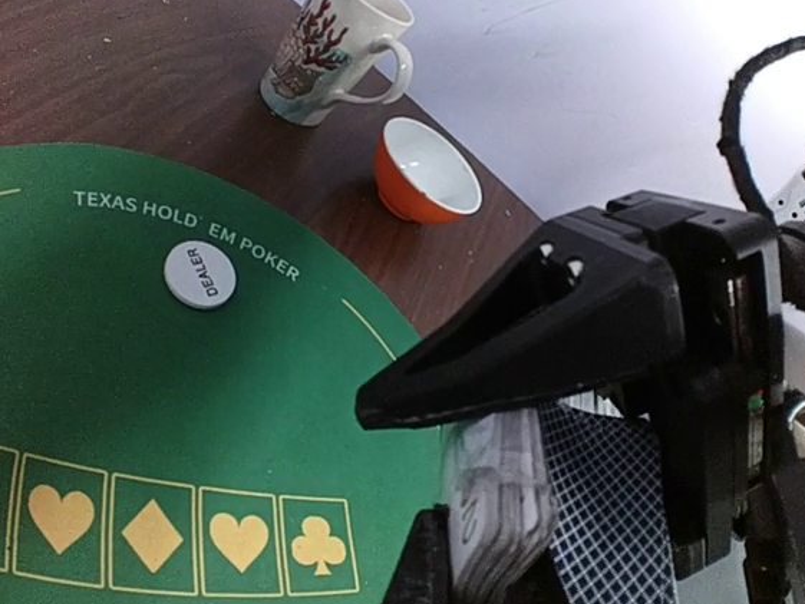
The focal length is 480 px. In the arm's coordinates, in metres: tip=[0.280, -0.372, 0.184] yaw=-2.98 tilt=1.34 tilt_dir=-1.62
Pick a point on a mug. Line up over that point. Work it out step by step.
Mug: at (352, 19)
Where the gripper would land: (236, 588)
Error right in the image ≈ -0.095 m (measured parallel to the ground, though from here the point appears right of the landing spot)
Error up in the image ≈ 0.357 m
Image right, in the arm's axes = (cos(yaw), sin(yaw)) = (cos(-2.98), sin(-2.98)) = (-0.987, -0.161)
Image up, in the arm's axes = (-sin(yaw), cos(yaw)) = (0.161, -0.987)
Move = error right × image right + error up × image up = -0.095 × (-0.987, -0.161) + 0.357 × (0.161, -0.987) = (0.151, -0.337) m
Target = tip + move = (0.280, -0.372) + (0.151, -0.337) = (0.431, -0.709) m
Length of the move = √(0.151² + (-0.337)²) = 0.369 m
Already lined up (within 0.02 m)? 0.369 ≥ 0.02, so no
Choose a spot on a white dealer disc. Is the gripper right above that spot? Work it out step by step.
White dealer disc: at (198, 270)
Where the gripper would land: (236, 588)
Error right in the image ≈ -0.082 m
Error up in the image ≈ 0.164 m
Image right, in the arm's axes = (cos(yaw), sin(yaw)) = (cos(-2.98), sin(-2.98)) = (-0.987, -0.161)
Image up, in the arm's axes = (-sin(yaw), cos(yaw)) = (0.161, -0.987)
Move = error right × image right + error up × image up = -0.082 × (-0.987, -0.161) + 0.164 × (0.161, -0.987) = (0.107, -0.149) m
Target = tip + move = (0.280, -0.372) + (0.107, -0.149) = (0.387, -0.521) m
Length of the move = √(0.107² + (-0.149)²) = 0.183 m
Lined up (within 0.02 m)? 0.183 ≥ 0.02, so no
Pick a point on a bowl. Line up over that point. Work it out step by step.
Bowl: at (448, 184)
Where the gripper would land: (236, 588)
Error right in the image ≈ 0.075 m
Error up in the image ≈ 0.386 m
Image right, in the arm's axes = (cos(yaw), sin(yaw)) = (cos(-2.98), sin(-2.98)) = (-0.987, -0.161)
Image up, in the arm's axes = (-sin(yaw), cos(yaw)) = (0.161, -0.987)
Move = error right × image right + error up × image up = 0.075 × (-0.987, -0.161) + 0.386 × (0.161, -0.987) = (-0.012, -0.393) m
Target = tip + move = (0.280, -0.372) + (-0.012, -0.393) = (0.268, -0.765) m
Length of the move = √((-0.012)² + (-0.393)²) = 0.393 m
Already lined up (within 0.02 m)? 0.393 ≥ 0.02, so no
